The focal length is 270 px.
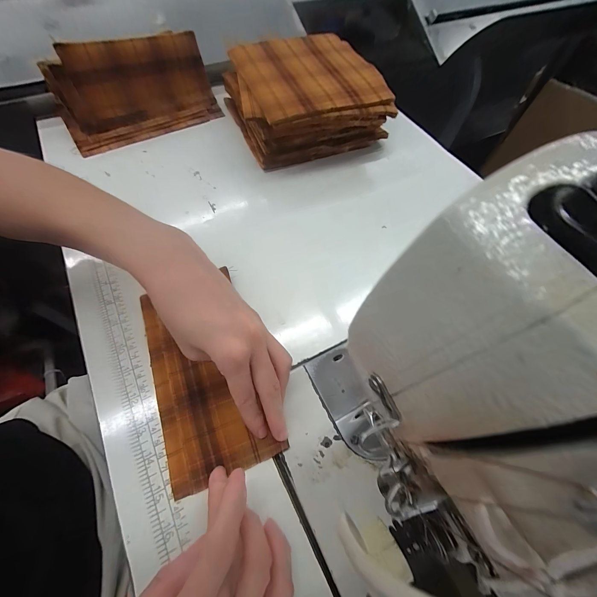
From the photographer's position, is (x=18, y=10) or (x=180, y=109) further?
(x=18, y=10)

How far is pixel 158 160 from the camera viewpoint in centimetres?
38.1

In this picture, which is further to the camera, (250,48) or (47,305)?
(47,305)

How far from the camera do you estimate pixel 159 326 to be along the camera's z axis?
0.265 meters

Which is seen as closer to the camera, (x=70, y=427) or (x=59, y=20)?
(x=70, y=427)

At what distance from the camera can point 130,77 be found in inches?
15.24

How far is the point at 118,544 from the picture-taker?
11.60 inches

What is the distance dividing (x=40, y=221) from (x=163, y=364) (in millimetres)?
140

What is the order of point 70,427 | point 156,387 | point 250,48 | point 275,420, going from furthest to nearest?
1. point 250,48
2. point 70,427
3. point 156,387
4. point 275,420

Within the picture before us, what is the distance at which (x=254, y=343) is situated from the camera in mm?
187

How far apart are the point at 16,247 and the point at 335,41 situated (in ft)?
2.994

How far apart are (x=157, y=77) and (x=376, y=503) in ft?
1.930

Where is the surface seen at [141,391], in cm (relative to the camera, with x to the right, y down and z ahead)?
(-13.5, 8.0, 23.8)

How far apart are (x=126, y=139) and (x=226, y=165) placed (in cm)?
16.1

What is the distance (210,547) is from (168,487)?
7.8cm

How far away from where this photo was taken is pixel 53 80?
1.180 feet

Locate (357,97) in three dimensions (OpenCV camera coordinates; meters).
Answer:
(0.076, -0.259, 0.354)

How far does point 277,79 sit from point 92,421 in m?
0.503

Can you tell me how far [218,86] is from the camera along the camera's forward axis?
478mm

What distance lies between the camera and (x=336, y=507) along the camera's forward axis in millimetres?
203

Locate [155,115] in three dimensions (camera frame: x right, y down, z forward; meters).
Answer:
(-0.219, -0.280, 0.420)

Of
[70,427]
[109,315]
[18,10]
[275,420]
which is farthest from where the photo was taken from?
[18,10]

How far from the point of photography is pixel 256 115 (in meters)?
0.337
